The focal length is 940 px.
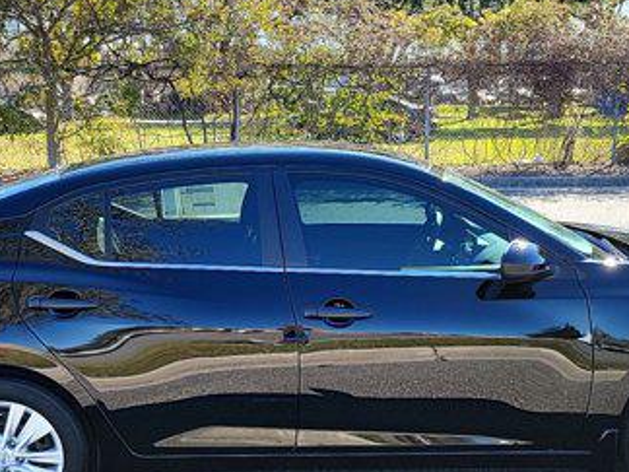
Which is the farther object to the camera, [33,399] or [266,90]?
[266,90]

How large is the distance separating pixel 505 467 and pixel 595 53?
12870mm

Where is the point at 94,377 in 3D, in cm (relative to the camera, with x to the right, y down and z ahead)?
(-86, 55, 366)

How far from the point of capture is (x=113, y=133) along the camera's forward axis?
50.8 ft

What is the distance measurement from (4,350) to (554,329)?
2142 millimetres

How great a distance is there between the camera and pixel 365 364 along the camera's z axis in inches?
144

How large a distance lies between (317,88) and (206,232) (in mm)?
12077

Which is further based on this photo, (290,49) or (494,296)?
(290,49)

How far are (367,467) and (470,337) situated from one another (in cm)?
69

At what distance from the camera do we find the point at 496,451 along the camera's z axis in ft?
12.2

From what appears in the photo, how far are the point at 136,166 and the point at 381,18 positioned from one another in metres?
13.3

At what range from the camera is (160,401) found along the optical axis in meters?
3.68

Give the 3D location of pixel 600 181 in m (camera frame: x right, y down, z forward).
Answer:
(4.48, -0.84, 14.73)

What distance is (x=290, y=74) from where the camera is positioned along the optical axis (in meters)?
15.7

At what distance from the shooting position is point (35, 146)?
16.1 metres

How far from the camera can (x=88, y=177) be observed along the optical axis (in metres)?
3.90

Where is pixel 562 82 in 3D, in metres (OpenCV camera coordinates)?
(4.05, -2.49, 15.55)

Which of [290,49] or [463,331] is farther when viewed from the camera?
[290,49]

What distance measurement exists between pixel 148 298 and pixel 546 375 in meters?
1.60

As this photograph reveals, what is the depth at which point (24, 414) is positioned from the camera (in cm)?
365

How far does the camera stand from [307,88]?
15.7 metres
